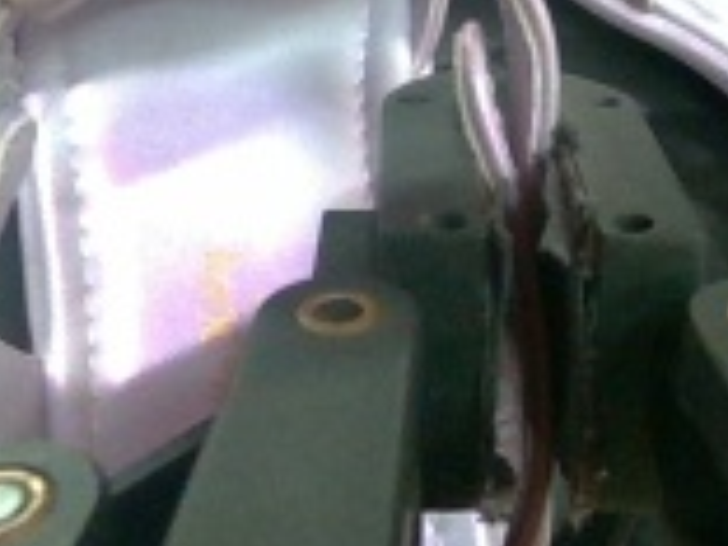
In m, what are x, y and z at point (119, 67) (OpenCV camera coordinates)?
(-0.026, -0.022, 0.107)

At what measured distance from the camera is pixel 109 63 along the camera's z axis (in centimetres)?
10.6

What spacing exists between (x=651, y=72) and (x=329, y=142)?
0.288 feet

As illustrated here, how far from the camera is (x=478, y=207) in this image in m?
0.088

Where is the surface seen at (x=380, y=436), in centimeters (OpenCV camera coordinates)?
(0.1, 1.0, 6.4)

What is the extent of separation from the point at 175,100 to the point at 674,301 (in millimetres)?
59

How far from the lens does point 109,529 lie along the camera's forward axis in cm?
6.4

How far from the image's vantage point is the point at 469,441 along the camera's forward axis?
3.28 inches

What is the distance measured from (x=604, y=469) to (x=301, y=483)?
0.110 ft

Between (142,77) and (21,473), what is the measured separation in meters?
0.055

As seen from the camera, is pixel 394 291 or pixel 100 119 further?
pixel 100 119

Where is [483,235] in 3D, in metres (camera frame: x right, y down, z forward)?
(0.010, -0.003, 0.085)

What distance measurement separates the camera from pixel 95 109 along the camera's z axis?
0.107m

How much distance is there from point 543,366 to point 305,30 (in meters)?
0.053

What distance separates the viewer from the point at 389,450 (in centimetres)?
6.3

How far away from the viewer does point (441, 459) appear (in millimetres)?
83

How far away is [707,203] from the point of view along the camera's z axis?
0.180 meters

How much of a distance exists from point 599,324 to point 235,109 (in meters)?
0.054

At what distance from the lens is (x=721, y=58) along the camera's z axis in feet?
0.570
